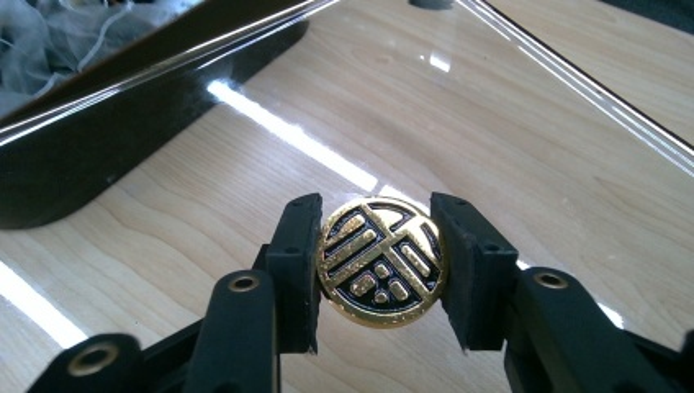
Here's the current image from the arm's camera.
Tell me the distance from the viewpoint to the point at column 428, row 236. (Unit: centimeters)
~9.0 cm
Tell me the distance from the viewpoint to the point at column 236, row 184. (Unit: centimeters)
~20.0 cm
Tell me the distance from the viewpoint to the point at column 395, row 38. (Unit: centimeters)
~26.9 cm
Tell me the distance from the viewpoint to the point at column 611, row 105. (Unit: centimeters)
~24.5 cm
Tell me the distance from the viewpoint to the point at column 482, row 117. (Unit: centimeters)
~23.4 cm
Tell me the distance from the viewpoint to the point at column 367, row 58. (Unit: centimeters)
~25.7 cm
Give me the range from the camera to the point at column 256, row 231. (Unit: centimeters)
~18.7 cm
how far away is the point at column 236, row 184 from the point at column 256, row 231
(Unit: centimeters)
~3.2 cm
